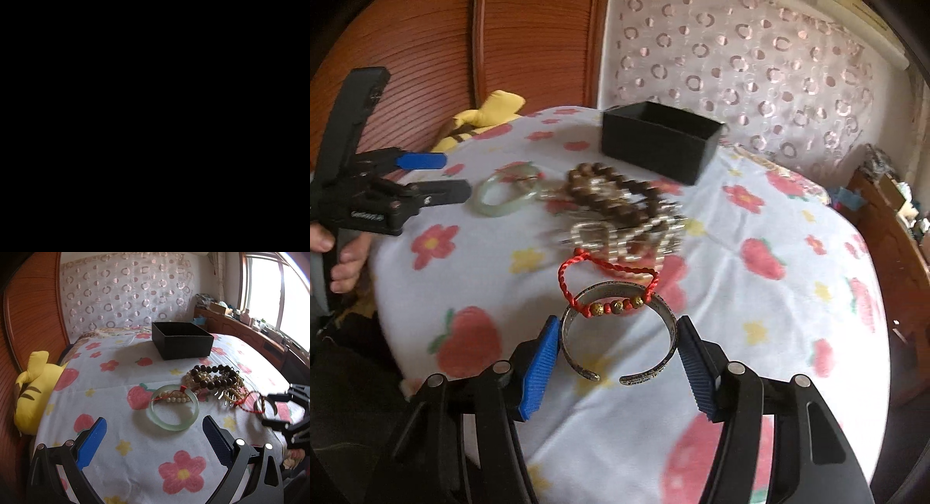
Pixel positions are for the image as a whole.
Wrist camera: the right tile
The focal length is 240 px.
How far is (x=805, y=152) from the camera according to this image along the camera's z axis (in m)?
1.375

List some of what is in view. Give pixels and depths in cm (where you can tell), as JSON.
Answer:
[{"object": "red cord bracelet", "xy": [609, 283]}, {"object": "silver cuff", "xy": [620, 334], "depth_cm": 13.4}]

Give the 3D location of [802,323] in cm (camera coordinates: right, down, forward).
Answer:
(14.6, 5.0, 14.4)

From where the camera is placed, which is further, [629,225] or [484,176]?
[484,176]

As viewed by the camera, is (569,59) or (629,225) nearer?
(629,225)

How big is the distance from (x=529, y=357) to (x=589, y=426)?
0.175 feet

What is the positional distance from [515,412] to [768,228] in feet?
0.851

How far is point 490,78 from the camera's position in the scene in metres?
0.602

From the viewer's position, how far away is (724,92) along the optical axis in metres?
1.445

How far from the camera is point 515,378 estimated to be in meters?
0.069

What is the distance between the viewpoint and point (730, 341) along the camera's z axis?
5.28 inches

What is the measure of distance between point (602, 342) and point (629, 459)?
68mm

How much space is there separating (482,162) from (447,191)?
164mm

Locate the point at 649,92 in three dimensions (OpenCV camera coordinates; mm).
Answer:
(270, -1521, 1748)

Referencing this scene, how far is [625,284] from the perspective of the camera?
0.129 meters

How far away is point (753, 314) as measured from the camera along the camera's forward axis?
14.8cm

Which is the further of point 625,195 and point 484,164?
point 484,164

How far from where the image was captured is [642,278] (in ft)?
0.527
